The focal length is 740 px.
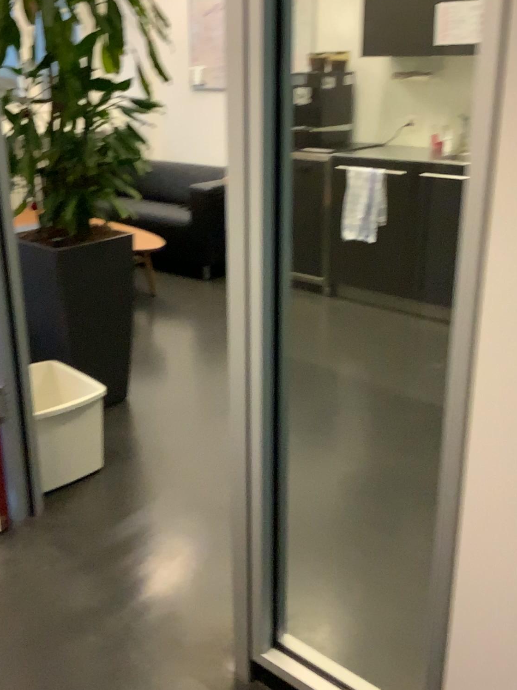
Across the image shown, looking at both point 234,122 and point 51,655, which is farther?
point 51,655

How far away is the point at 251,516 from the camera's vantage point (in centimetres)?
165

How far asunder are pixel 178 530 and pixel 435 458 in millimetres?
1001

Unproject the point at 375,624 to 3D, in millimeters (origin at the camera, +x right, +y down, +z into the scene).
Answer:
(307, 727, 1986)

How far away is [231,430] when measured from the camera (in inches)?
115

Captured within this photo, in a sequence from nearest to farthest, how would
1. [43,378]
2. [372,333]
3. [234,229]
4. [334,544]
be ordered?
[234,229] → [334,544] → [43,378] → [372,333]

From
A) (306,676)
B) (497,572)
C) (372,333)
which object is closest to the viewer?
(497,572)

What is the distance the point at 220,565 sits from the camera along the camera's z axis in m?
2.19

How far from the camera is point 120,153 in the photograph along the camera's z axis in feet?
9.02

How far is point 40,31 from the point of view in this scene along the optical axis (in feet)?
8.41

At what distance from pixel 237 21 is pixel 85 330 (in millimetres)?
1915

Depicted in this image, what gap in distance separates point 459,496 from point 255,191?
25.5 inches

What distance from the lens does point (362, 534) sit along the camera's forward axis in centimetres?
236

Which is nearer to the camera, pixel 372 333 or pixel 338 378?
pixel 338 378

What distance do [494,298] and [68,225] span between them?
2.03 metres

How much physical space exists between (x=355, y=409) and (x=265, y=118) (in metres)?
2.01

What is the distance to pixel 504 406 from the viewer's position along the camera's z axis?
117 centimetres

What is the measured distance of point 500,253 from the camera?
1.10 m

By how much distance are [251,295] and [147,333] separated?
264 centimetres

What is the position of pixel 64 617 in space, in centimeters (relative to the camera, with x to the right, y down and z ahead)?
(-51, 72, 198)

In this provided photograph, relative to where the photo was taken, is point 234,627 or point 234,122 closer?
point 234,122

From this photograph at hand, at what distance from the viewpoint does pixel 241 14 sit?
1.27m

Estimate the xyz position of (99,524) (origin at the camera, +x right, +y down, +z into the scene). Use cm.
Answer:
(-51, 57, 238)
